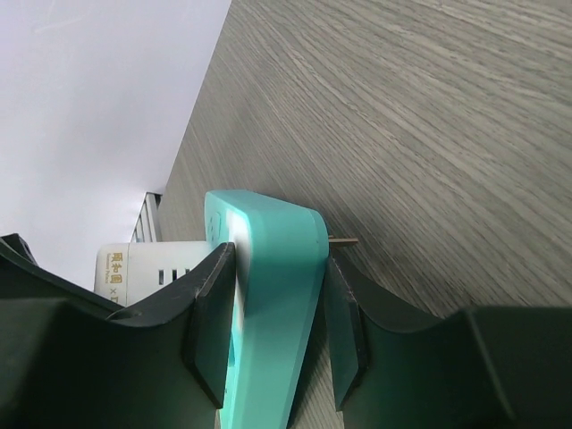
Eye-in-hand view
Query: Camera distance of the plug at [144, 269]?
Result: 0.191m.
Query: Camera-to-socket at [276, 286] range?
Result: 0.126m.
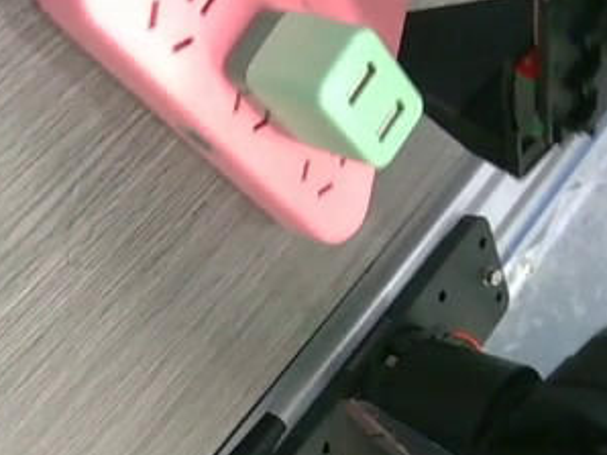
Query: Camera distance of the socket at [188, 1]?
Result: 0.234m.
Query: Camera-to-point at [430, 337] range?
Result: 0.390m.
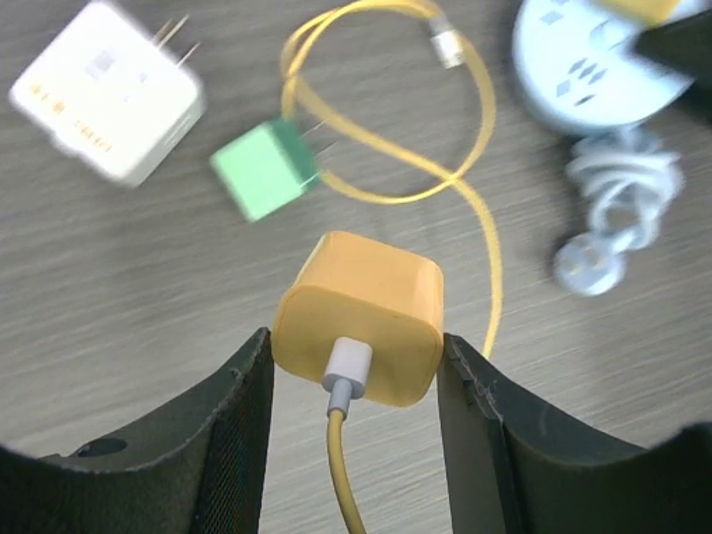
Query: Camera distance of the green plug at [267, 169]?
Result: 0.283m.
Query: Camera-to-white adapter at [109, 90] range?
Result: 0.238m.
